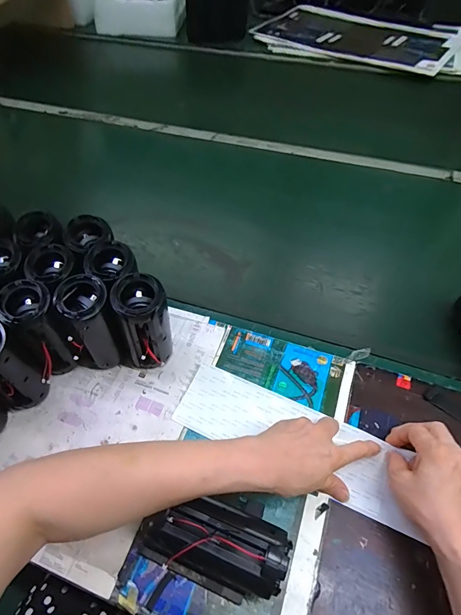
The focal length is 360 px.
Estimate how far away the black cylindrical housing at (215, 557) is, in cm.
36.7
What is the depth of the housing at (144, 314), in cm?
46.6
